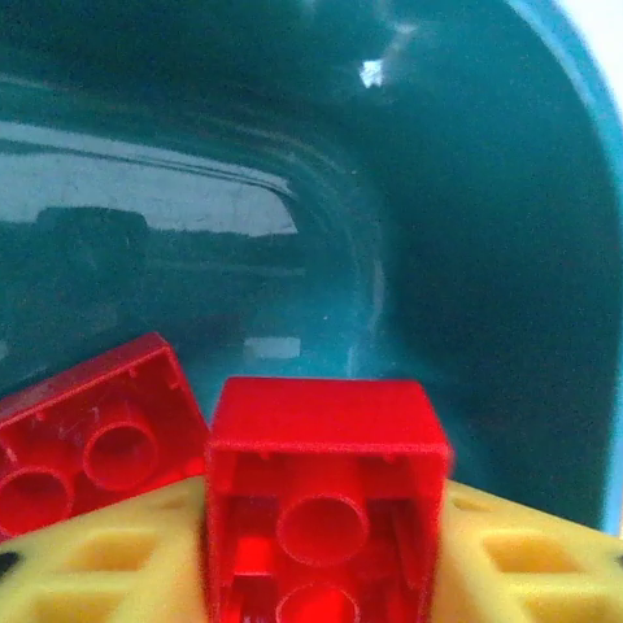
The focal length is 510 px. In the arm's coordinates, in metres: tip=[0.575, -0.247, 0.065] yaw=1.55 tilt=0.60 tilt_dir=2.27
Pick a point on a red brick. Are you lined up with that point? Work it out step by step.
Red brick: pixel (326, 521)
Where the gripper would land, going straight down: (319, 502)
Offset right in the image ≈ -0.008 m
Offset up in the image ≈ 0.007 m, ignoring height (the point only appears below the landing spot because of the viewpoint)
Image right, in the arm's axes = (cos(yaw), sin(yaw)) = (cos(1.55), sin(1.55)) = (0.021, 1.000)
Image up, in the arm's axes = (-sin(yaw), cos(yaw)) = (-1.000, 0.021)
Move = offset right × image right + offset up × image up = -0.008 × (0.021, 1.000) + 0.007 × (-1.000, 0.021) = (-0.007, -0.008) m
New position = tip + move = (0.575, -0.247) + (-0.007, -0.008) = (0.568, -0.255) m
Distance to move = √((-0.007)² + (-0.008)²) = 0.011 m
Lined up (within 0.02 m)? 0.011 < 0.02, so yes
